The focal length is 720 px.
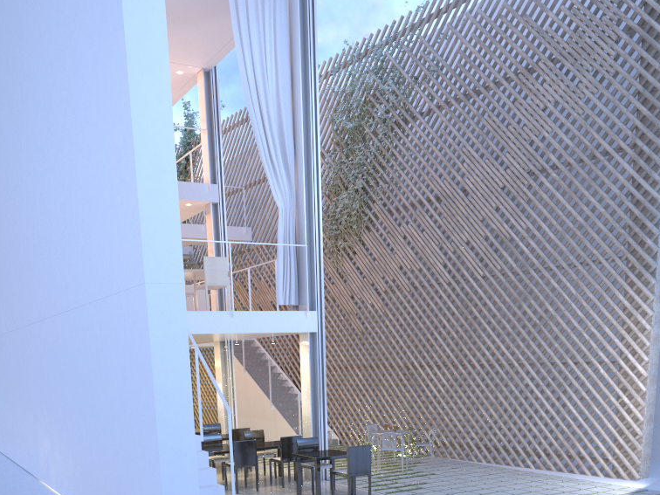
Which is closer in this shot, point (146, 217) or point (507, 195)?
point (146, 217)

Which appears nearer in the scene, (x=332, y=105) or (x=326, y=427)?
(x=326, y=427)

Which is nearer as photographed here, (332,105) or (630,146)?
(630,146)

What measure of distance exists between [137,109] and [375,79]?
5.07 meters

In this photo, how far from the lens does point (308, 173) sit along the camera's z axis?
628 cm

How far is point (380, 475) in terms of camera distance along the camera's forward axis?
6084 millimetres

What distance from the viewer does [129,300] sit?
3666mm

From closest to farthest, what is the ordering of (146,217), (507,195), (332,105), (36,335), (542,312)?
(146,217)
(36,335)
(542,312)
(507,195)
(332,105)

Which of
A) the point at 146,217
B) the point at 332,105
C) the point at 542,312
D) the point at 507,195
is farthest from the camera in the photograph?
the point at 332,105

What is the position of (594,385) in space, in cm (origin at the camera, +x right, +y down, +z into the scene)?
(216, 107, 598)

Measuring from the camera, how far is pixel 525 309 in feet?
21.5

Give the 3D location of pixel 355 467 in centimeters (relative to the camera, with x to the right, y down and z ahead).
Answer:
(19, 144, 485)

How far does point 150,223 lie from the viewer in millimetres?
3510

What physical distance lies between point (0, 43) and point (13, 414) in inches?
134

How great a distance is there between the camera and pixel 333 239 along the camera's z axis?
8.77 m

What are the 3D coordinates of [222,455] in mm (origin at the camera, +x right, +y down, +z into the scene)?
(-929, 1695, 6067)

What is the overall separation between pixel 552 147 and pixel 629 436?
3.36 m

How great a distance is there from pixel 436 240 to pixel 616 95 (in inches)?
75.8

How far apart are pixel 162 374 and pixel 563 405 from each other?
3984 millimetres

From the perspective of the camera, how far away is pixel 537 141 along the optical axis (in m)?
6.69

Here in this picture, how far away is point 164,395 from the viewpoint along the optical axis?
340 cm

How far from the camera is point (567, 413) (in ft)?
20.1

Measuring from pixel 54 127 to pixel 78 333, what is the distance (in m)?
1.20
